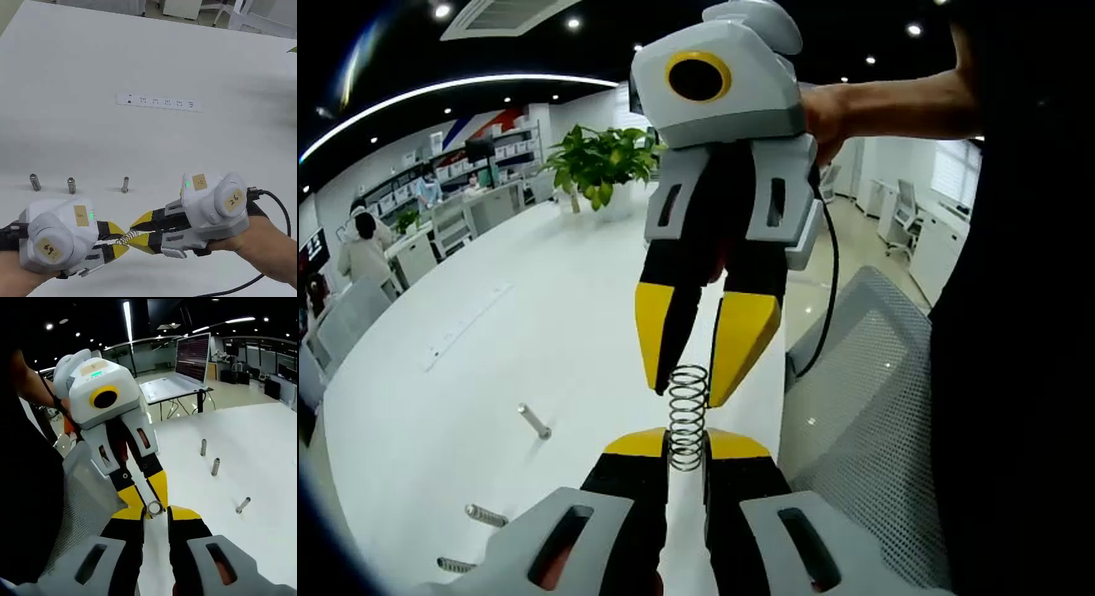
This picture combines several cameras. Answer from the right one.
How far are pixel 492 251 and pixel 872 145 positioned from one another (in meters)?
4.972

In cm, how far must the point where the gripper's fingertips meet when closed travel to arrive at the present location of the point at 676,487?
14.4

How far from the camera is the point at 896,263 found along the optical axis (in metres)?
2.227

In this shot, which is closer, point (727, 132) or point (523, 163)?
point (727, 132)

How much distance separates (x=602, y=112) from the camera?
15.140 ft

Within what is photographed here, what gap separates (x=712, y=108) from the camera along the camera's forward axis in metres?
0.094

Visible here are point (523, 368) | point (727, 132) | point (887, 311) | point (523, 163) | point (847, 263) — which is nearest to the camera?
point (727, 132)

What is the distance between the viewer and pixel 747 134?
0.352 ft

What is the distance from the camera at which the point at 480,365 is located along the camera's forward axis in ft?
1.032

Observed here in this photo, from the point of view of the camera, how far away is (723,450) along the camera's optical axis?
0.276 feet

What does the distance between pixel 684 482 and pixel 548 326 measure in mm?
324

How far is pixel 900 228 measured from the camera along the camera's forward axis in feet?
7.788

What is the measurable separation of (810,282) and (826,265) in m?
0.431

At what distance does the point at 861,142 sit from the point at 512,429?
587.3cm

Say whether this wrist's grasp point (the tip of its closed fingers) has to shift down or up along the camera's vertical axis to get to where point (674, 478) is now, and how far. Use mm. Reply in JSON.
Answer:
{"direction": "down", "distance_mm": 103}

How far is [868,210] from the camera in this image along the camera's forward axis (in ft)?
11.207

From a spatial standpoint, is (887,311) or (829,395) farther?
(829,395)

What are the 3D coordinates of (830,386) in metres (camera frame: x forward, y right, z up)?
(0.256, 0.158, -0.086)

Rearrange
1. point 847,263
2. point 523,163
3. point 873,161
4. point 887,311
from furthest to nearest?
point 523,163 > point 873,161 > point 847,263 > point 887,311

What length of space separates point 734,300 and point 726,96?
9.1cm

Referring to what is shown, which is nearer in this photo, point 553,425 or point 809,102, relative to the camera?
point 809,102

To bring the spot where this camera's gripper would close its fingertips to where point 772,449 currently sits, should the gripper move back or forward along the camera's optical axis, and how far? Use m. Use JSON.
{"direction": "forward", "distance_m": 0.120}

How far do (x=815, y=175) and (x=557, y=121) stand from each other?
24.745ft

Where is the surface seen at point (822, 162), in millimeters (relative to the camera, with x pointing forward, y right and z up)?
(154, 97, 110)

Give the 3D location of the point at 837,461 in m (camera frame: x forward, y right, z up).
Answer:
(0.196, 0.145, -0.148)

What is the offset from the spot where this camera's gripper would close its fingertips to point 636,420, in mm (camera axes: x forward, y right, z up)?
(152, -62, -63)

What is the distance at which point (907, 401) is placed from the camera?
159 mm
